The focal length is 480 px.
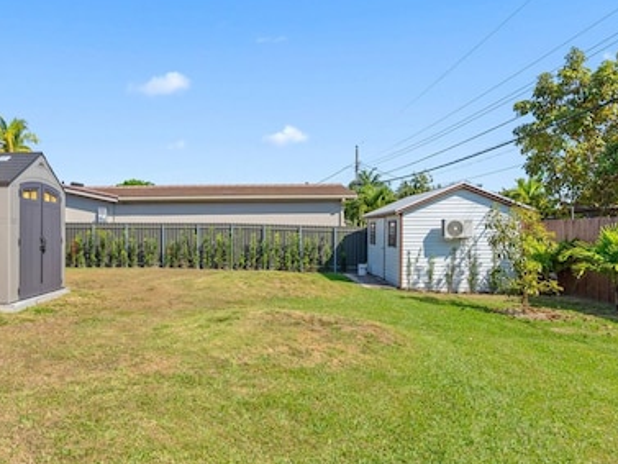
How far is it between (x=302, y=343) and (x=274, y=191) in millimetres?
17773

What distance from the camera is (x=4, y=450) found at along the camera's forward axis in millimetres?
2830

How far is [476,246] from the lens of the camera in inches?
554

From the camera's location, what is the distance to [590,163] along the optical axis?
19.0 meters

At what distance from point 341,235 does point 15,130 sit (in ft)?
84.0

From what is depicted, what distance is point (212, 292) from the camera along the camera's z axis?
10863 mm

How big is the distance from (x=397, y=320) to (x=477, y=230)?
6.63m

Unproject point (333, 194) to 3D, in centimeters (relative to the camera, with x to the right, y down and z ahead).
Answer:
(95, -168, 2186)

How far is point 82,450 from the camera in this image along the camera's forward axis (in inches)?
115

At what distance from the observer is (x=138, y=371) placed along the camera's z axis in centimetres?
463

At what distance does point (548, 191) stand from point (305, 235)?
9.88 m

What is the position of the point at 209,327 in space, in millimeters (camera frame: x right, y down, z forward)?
(-1475, 1381, 6754)

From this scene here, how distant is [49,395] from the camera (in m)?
3.82

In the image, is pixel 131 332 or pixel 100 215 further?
pixel 100 215

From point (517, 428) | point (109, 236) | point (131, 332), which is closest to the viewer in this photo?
point (517, 428)

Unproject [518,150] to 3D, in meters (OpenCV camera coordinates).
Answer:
(8.28, -3.31, 20.96)

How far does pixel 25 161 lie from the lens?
8.58 metres

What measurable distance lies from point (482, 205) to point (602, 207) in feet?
27.7

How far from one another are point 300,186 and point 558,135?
1087 cm

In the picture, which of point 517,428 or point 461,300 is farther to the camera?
point 461,300

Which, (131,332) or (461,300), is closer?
(131,332)

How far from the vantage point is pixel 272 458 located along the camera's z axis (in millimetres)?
3019

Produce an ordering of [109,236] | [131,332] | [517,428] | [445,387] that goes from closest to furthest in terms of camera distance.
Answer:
[517,428] → [445,387] → [131,332] → [109,236]
